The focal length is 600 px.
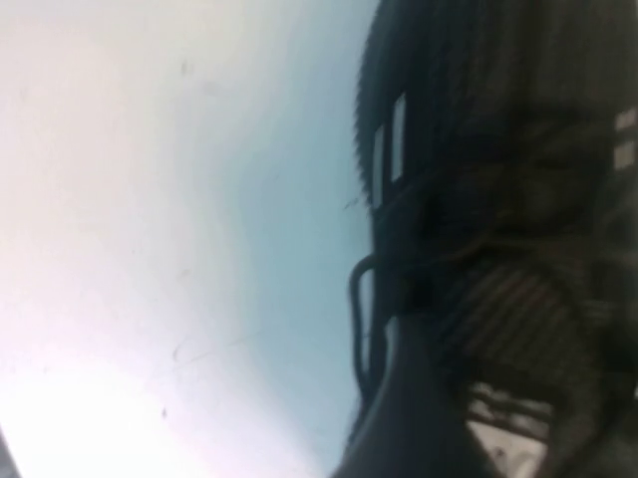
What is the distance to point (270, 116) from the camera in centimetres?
22.6

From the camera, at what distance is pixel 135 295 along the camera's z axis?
0.799 ft

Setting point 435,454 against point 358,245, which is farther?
point 358,245

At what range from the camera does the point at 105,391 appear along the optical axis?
0.26 meters

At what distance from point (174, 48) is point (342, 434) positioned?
0.556ft

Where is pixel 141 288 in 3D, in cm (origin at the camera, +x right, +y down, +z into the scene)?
(-6.8, 1.7, 24.3)

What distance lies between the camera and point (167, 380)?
0.25 m

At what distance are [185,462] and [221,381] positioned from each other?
0.137 ft

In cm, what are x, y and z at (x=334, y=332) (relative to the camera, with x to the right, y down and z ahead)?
(1.0, 3.5, 24.5)

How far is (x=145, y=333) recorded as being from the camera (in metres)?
0.25

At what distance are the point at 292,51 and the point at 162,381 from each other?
0.471 feet

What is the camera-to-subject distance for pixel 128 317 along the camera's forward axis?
0.807ft

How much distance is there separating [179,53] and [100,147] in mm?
47

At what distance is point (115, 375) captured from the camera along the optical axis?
0.829ft

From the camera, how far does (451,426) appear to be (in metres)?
0.08

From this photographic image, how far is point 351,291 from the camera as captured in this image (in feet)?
0.79

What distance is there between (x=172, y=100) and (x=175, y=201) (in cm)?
3.8

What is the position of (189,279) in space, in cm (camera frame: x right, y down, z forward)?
(-4.9, 1.3, 24.1)

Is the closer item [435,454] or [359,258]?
[435,454]

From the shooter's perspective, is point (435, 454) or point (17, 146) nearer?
point (435, 454)

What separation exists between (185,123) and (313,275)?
0.250ft
